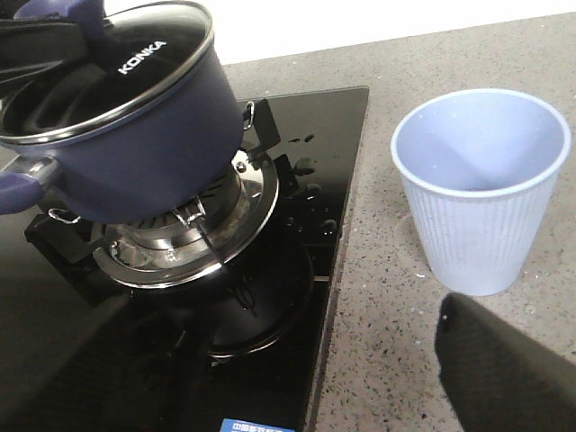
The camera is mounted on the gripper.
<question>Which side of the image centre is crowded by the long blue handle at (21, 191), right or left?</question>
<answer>Left</answer>
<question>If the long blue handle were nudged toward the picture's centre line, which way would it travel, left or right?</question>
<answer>Right</answer>
